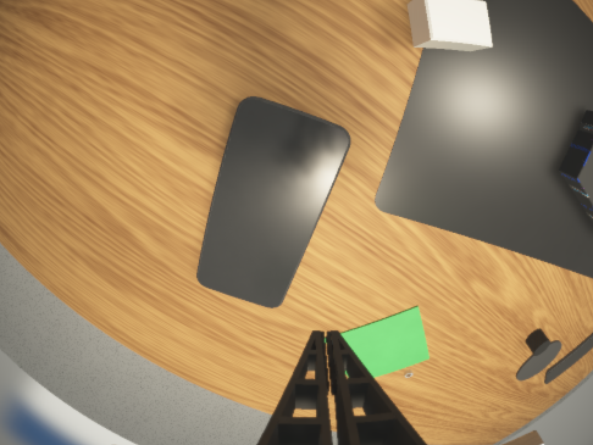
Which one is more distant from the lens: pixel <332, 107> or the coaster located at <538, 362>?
the coaster located at <538, 362>
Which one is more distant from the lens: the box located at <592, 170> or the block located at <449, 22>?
the box
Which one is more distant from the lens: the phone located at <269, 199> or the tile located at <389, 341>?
the tile
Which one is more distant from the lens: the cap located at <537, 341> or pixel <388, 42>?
the cap located at <537, 341>
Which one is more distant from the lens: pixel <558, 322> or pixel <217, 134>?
pixel <558, 322>
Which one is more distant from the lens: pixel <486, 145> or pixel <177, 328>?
pixel <177, 328>
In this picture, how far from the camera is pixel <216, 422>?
1710mm
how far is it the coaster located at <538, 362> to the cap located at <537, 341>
118mm
